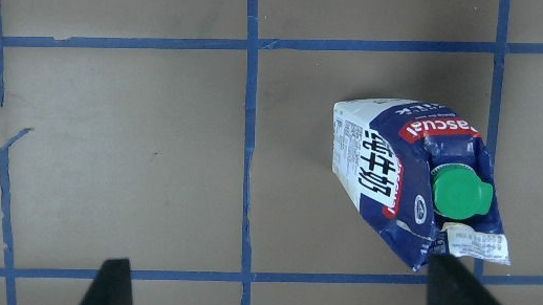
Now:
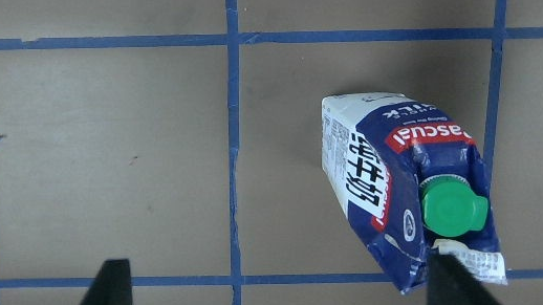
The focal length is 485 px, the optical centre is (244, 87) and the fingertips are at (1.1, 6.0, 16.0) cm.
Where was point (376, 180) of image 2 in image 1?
[388, 173]
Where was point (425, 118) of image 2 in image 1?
[435, 114]
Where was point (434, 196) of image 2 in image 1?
[444, 181]
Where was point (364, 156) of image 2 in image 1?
[377, 151]
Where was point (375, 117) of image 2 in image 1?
[388, 115]
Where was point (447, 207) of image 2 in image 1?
[455, 191]
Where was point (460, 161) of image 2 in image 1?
[467, 152]
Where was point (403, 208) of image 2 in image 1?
[414, 193]
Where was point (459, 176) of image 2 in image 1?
[467, 165]
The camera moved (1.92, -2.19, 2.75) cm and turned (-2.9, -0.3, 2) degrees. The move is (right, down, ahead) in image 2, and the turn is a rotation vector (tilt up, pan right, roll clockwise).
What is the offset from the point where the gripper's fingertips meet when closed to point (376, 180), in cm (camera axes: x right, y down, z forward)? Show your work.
In image 1: (388, 173)
Lens distortion: small
Without the rotation = (388, 173) rotated by (2.9, 0.3, -2) degrees = (392, 143)
Shift in y = 143 − 180 = -37 px
Pixels from centre = 143 − 87 = 56 px
Depth = (focal length × move down − pixels from centre × move ahead) / shift = (485 × (-2.19) − 56 × 2.75) / (-37) = (-1062.15 − 154) / (-37) = -1216.15 / (-37) = 32.9 cm
Right of the camera = (x − centre x) × depth / focal length = (376 − 244) × 32.9 / 485 = 9.0 cm
Down from the camera = (y − centre y) × depth / focal length = (180 − 87) × 32.9 / 485 = 6.3 cm
Offset = (right, down, depth) − fingertips = (9.0, 6.3, 32.9) − (1.1, 6.0, 16.0) = (7.9, 0.3, 16.9) cm
Between the fingers? no
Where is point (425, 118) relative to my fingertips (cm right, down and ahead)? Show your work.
In image 1: (435, 114)
Lens distortion: small
Without the rotation = (435, 114) rotated by (2.9, 0.3, -2) degrees = (438, 83)
Shift in y = 83 − 118 = -35 px
Pixels from centre = 83 − 87 = -4 px
Depth = (focal length × move down − pixels from centre × move ahead) / shift = (485 × (-2.19) − (-4) × 2.75) / (-35) = (-1062.15 − (-11)) / (-35) = -1051.15 / (-35) = 30.0 cm
Right of the camera = (x − centre x) × depth / focal length = (425 − 244) × 30.0 / 485 = 11.2 cm
Down from the camera = (y − centre y) × depth / focal length = (118 − 87) × 30.0 / 485 = 1.9 cm
Offset = (right, down, depth) − fingertips = (11.2, 1.9, 30.0) − (1.1, 6.0, 16.0) = (10.1, -4.1, 14.0) cm
Between the fingers? no
